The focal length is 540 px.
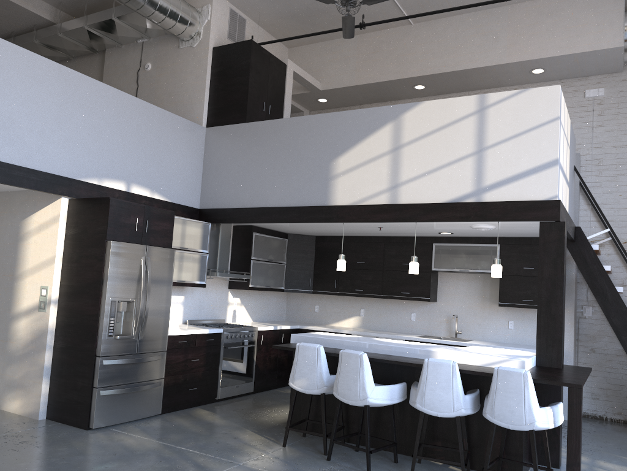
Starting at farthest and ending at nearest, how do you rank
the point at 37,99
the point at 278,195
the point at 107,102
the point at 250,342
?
the point at 250,342 > the point at 278,195 > the point at 107,102 > the point at 37,99

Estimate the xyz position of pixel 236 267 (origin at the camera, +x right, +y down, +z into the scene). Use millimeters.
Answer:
(-1092, 329, 7717)

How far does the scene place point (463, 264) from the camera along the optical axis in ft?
24.2

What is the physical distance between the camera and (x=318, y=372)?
482cm

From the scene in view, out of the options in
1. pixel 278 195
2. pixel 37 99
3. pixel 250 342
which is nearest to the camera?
pixel 37 99

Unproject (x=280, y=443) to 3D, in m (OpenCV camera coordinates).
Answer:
(-0.30, 1.84, 5.00)

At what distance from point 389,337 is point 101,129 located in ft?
14.6

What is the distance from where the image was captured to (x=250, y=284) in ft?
25.0

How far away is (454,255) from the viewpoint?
293 inches

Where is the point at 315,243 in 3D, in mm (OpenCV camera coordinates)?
(34, -12, 8562)

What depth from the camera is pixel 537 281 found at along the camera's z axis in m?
6.89

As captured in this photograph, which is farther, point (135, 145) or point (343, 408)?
point (135, 145)

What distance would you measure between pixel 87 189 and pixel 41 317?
1369mm

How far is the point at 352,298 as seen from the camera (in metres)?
8.51

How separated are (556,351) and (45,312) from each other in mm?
4891

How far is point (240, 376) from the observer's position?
6.94 m

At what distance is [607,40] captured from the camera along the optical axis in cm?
669

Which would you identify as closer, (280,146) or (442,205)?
(442,205)

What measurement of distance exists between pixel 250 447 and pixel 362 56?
6.04 m

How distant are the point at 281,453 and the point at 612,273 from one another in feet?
16.6

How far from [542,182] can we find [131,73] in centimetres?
604

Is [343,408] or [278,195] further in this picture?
[278,195]

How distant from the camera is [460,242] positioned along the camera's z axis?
7429 millimetres
